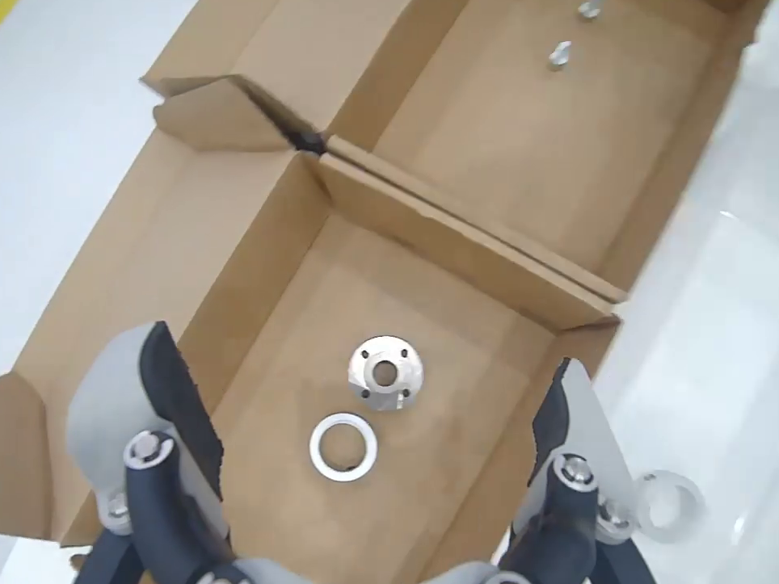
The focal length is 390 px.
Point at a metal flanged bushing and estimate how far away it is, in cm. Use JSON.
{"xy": [386, 369], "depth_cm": 29.0}
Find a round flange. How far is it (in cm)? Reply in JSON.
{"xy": [335, 419], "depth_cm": 28.4}
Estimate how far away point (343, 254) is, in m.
0.31
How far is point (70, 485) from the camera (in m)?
0.26
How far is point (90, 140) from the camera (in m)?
1.10
